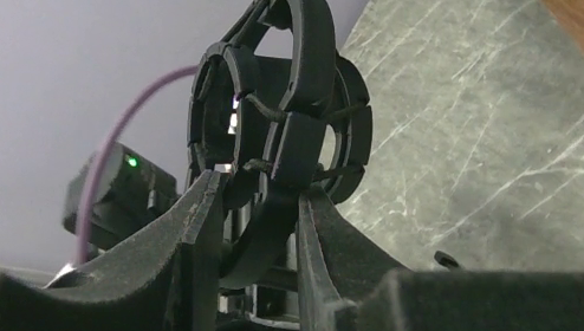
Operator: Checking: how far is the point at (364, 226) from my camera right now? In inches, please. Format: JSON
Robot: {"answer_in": 21.8}
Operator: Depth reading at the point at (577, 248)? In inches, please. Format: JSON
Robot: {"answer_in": 14.3}
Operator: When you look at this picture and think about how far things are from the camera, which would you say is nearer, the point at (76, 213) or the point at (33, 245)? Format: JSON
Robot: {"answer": "point at (76, 213)"}
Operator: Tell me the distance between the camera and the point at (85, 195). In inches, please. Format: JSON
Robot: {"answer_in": 13.1}
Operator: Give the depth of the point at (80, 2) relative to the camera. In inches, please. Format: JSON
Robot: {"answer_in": 23.2}
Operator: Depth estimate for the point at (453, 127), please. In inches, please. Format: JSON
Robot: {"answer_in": 19.2}
